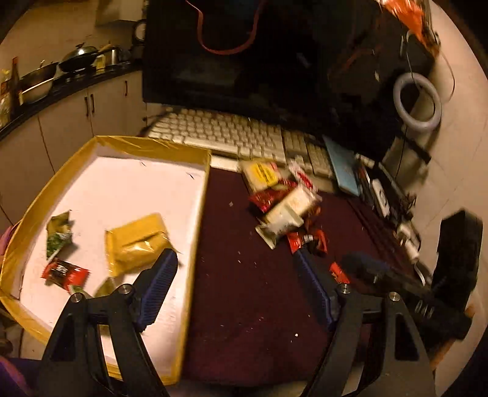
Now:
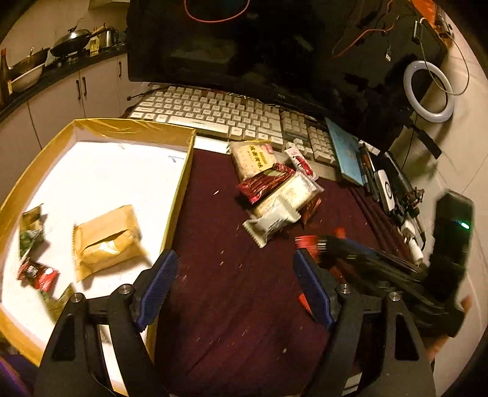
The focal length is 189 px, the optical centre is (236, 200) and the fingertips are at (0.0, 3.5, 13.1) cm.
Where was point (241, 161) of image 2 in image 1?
[250, 177]
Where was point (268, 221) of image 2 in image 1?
[276, 226]
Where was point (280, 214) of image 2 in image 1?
[287, 220]
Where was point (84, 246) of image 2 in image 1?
[119, 246]
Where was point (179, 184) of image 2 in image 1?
[199, 197]
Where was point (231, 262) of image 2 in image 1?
[247, 261]
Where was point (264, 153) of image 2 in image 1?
[270, 170]
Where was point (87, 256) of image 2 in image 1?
[122, 255]
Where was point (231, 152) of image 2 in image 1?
[241, 170]
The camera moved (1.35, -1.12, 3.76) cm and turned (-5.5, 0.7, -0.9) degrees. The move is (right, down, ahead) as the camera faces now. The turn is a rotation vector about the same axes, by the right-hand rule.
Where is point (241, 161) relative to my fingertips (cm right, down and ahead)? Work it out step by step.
In image 1: (250, 177)
Lens distortion: small
With the camera's turn undone = (250, 177) rotated by (5.5, -0.7, 0.9) degrees = (248, 159)
Shift in x = 248 - 241 = 7 px, too small to triangulate
Depth by eye ~ 26.3 cm
Right of the camera = (x - centre x) * depth / focal length = (241 - 236) * 26.3 / 189 = 0.7 cm
Down from the camera = (y - centre y) * depth / focal length = (161 - 200) * 26.3 / 189 = -5.4 cm
Offset = (right, down, depth) - fingertips = (0.7, -5.4, 26.3) - (0.0, 3.5, 13.1) = (0.7, -8.9, 13.2) cm
If I closed now, would that point be between the fingertips? no
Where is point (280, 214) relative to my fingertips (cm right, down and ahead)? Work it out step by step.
In image 1: (287, 220)
Lens distortion: small
With the camera's turn undone = (287, 220) rotated by (5.5, -0.7, 0.9) degrees = (284, 203)
Shift in y = 203 - 214 = -11 px
Pixels from centre = 203 - 200 = 3 px
Depth = (focal length * move down - pixels from centre * move ahead) / shift = (189 * (-1.12) - 3 * 3.76) / (-11) = (-211.68 - 11.28) / (-11) = -222.96 / (-11) = 20.3 cm
Right of the camera ~ 4.9 cm
Down from the camera ~ 1.5 cm
Offset = (right, down, depth) - fingertips = (4.9, 1.5, 20.3) - (0.0, 3.5, 13.1) = (4.9, -2.0, 7.2) cm
If I closed now, would that point be between the fingertips? no
